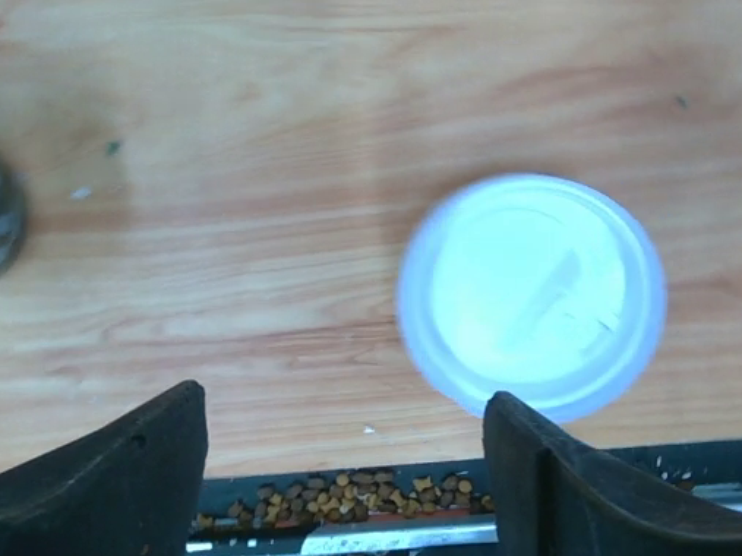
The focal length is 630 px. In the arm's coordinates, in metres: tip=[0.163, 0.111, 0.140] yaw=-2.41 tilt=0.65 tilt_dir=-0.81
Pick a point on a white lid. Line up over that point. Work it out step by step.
White lid: pixel (531, 296)
Where the gripper would land: (366, 295)
Offset right in the image ≈ 0.064 m
Offset up in the image ≈ 0.007 m
Image right, in the arm's axes = (cos(yaw), sin(yaw)) = (cos(-2.41), sin(-2.41)) = (-0.744, -0.668)
Image up, in the arm's axes = (-sin(yaw), cos(yaw)) = (0.668, -0.744)
Move = offset right × image right + offset up × image up = 0.064 × (-0.744, -0.668) + 0.007 × (0.668, -0.744) = (-0.043, -0.048) m
New position = tip + move = (0.163, 0.111) + (-0.043, -0.048) = (0.120, 0.063) m
Distance to move = √((-0.043)² + (-0.048)²) = 0.064 m
Lined up before the move (within 0.02 m)? 0.064 ≥ 0.02, so no
